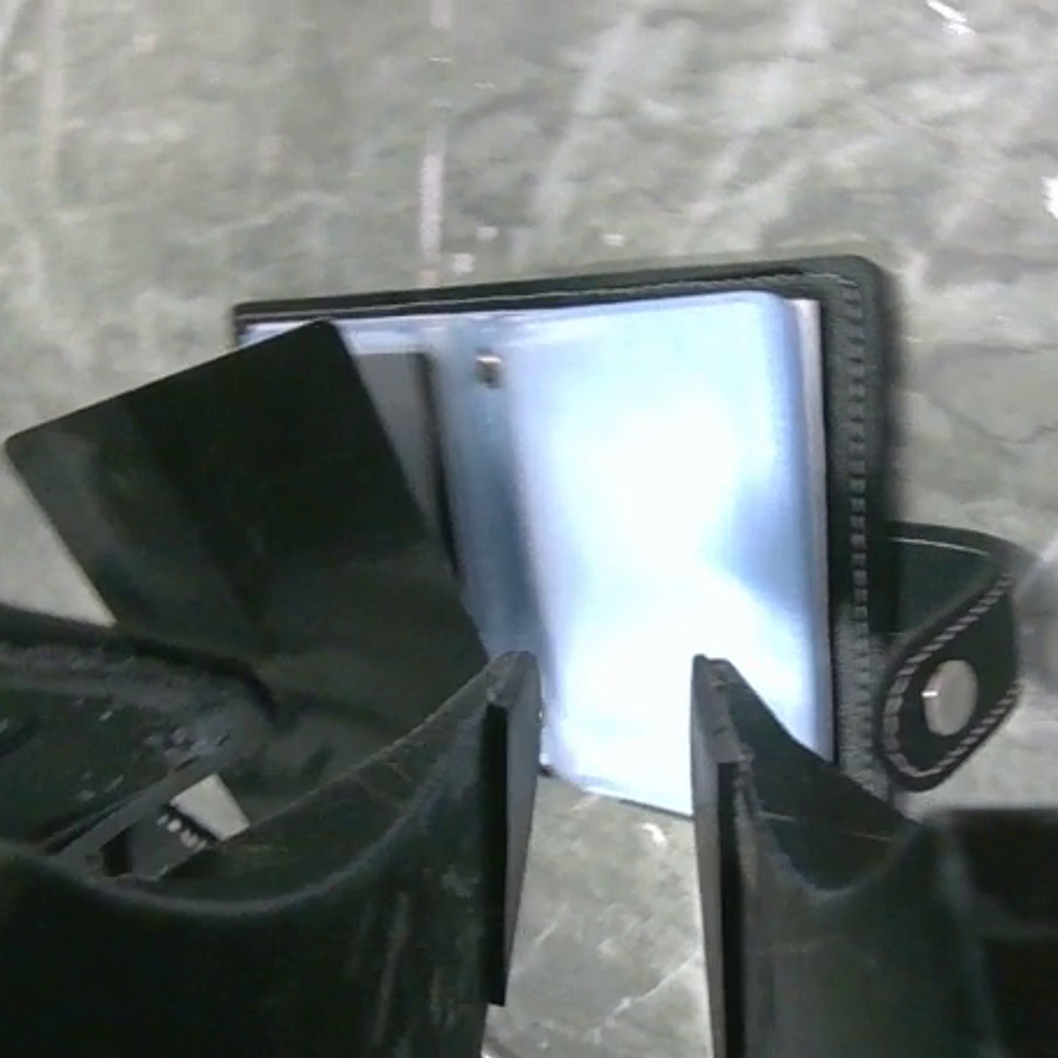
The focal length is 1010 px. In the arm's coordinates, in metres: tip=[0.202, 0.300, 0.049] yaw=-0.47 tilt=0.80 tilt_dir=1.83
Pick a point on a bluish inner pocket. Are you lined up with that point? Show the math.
Bluish inner pocket: pixel (673, 512)
Where the gripper would land if lowered straight down: (725, 615)
Offset right in the image ≈ -0.010 m
Offset up in the image ≈ 0.017 m
Image right, in the arm's axes = (cos(yaw), sin(yaw)) = (cos(-0.47), sin(-0.47)) = (0.892, -0.453)
Image up, in the arm's axes = (-sin(yaw), cos(yaw)) = (0.453, 0.892)
Move = offset right × image right + offset up × image up = -0.010 × (0.892, -0.453) + 0.017 × (0.453, 0.892) = (-0.001, 0.020) m
Goal = tip + move = (0.202, 0.300) + (-0.001, 0.020) = (0.201, 0.320) m
Length of the move = √((-0.001)² + 0.020²) = 0.02002 m
Lined up (within 0.02 m)? 0.02002 ≥ 0.02, so no
